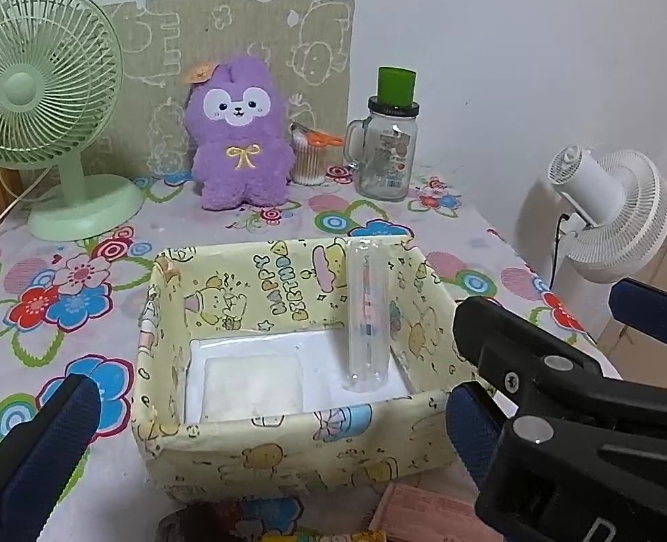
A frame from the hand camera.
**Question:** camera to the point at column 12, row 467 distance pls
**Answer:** 2.3 inches

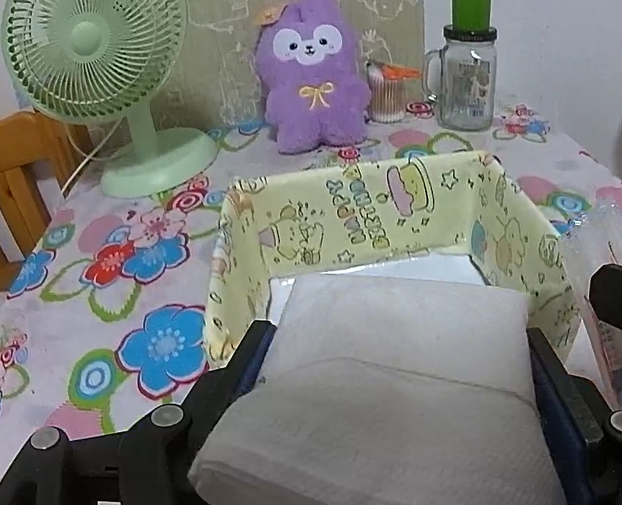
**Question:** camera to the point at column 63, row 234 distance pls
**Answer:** 18.9 inches

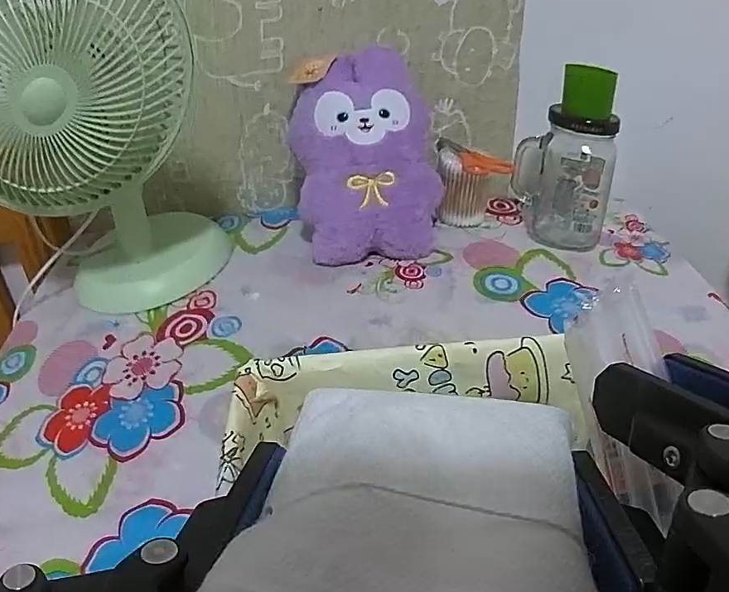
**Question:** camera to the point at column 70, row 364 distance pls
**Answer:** 14.8 inches

